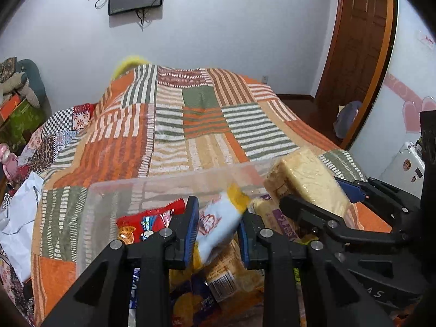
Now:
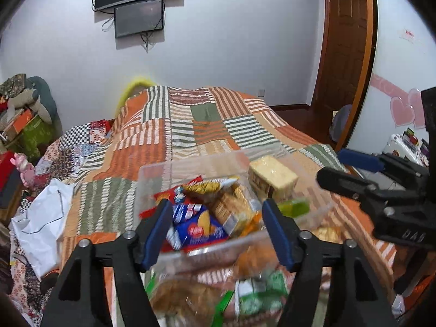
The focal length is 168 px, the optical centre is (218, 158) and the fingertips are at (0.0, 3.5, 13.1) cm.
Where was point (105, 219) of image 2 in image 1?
[62, 244]
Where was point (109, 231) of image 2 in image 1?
[68, 259]
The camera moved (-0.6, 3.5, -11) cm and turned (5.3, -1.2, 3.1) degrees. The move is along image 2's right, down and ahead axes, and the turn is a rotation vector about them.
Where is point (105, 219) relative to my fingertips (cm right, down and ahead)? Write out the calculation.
Match in image 1: (62, 244)
Lens distortion: too large to triangulate
Estimated depth ≈ 23.4 cm
Right of the camera ≈ -20.1 cm
Down from the camera ≈ 10.8 cm
Offset = (right, down, depth) − fingertips = (-20.1, 10.8, 23.4) − (0.0, 3.5, 13.1) = (-20.1, 7.3, 10.3) cm
Would the fingertips close on that exact spot? no
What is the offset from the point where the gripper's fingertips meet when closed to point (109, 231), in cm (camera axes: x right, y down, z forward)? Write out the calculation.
Match in image 1: (68, 259)
Lens distortion: too large to triangulate
Estimated depth ≈ 22.5 cm
Right of the camera ≈ -18.8 cm
Down from the camera ≈ 12.6 cm
Offset = (right, down, depth) − fingertips = (-18.8, 12.6, 22.5) − (0.0, 3.5, 13.1) = (-18.8, 9.1, 9.4) cm
Would the fingertips close on that exact spot? no
